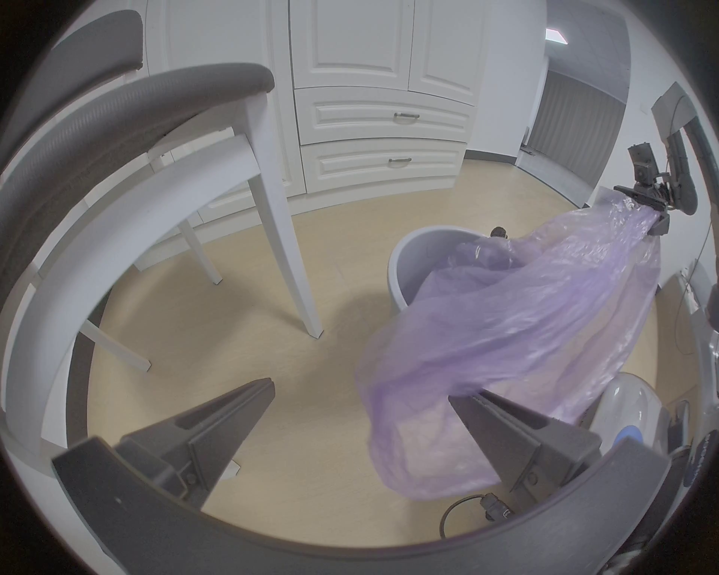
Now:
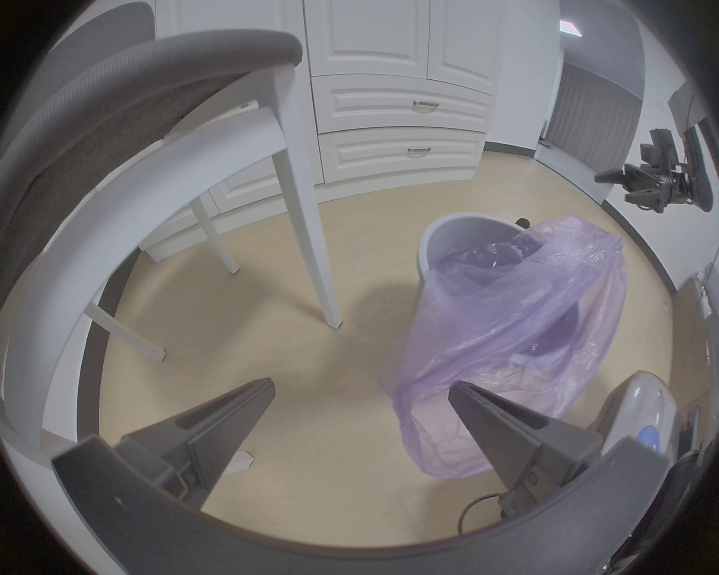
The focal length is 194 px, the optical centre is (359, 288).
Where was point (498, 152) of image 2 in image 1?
[480, 160]
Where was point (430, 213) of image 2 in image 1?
[410, 222]
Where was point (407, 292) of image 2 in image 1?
[386, 301]
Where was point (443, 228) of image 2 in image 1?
[415, 242]
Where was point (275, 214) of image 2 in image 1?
[256, 224]
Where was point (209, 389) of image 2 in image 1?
[195, 399]
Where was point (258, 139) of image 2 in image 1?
[233, 166]
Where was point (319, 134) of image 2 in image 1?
[301, 145]
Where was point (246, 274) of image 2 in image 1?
[229, 284]
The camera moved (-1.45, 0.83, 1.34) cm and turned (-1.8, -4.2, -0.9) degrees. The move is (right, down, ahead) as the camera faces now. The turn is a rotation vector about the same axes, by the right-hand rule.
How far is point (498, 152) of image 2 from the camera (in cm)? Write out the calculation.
Same point in image 1: (480, 160)
Lens distortion: too large to triangulate
Estimated depth ≈ 135.4 cm
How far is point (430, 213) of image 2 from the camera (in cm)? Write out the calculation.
Same point in image 1: (410, 222)
Lens distortion: small
Without the rotation = (410, 222) rotated by (1.8, 4.2, 0.9) degrees = (427, 214)
Shift in x = 427 - 430 = -3 px, too small to triangulate
Estimated depth ≈ 67.0 cm
